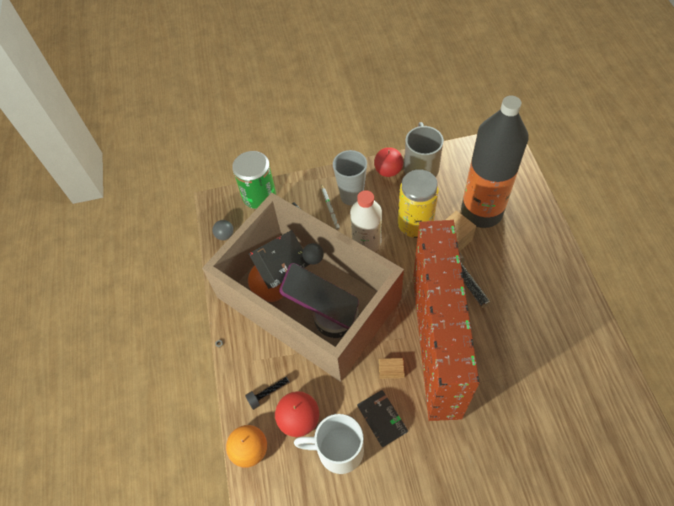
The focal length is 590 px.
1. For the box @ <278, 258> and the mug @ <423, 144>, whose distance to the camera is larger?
the mug
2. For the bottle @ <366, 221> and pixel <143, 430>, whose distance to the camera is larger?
pixel <143, 430>
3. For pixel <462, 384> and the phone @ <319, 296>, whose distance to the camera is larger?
the phone @ <319, 296>
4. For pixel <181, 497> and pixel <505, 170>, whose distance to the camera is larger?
pixel <181, 497>
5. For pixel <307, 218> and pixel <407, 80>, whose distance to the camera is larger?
pixel <407, 80>
